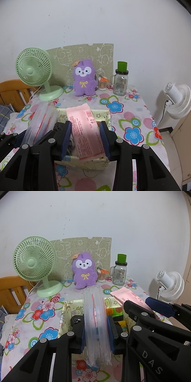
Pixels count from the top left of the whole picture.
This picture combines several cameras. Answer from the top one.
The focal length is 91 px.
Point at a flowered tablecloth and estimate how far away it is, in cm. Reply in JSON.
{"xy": [130, 117], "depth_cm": 34.9}
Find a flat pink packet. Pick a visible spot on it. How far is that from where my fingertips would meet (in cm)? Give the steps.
Where the fingertips would meet: pixel (85, 125), depth ≈ 12.9 cm
Flat pink packet: pixel (84, 129), depth ≈ 11.8 cm
Ahead = object depth - fingertip depth = 11.8 - 12.9 = -1.1 cm
Right of the fingertips ≈ -0.2 cm
Down from the fingertips ≈ 0.2 cm
Total distance = √(ahead² + right² + down²) = √((-1.1)² + (-0.2)² + 0.2²) = 1.1 cm
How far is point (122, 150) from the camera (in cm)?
6.3
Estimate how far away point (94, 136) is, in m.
0.111
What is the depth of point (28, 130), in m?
0.112
